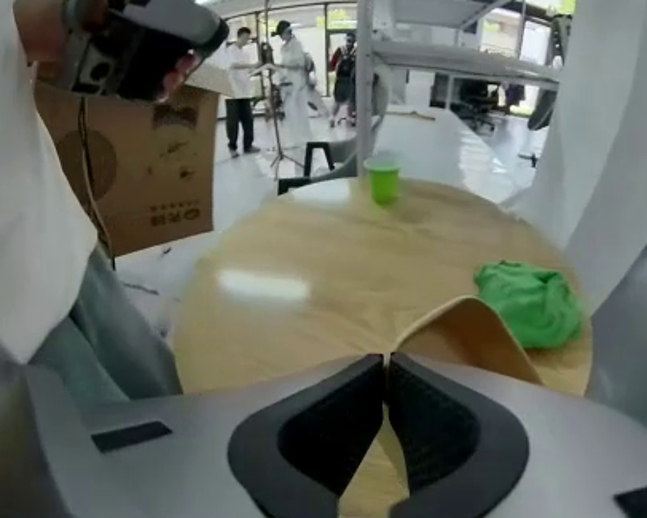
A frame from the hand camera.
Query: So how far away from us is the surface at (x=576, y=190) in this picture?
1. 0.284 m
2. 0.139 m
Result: 1
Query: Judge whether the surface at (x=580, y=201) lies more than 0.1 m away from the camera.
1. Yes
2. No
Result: 1
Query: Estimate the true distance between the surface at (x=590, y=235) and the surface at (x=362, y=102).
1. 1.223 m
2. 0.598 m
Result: 2
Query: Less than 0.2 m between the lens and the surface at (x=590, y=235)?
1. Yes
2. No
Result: 2
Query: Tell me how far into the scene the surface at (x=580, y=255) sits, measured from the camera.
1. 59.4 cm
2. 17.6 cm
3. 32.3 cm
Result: 3
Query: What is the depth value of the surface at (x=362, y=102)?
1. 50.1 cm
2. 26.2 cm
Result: 1
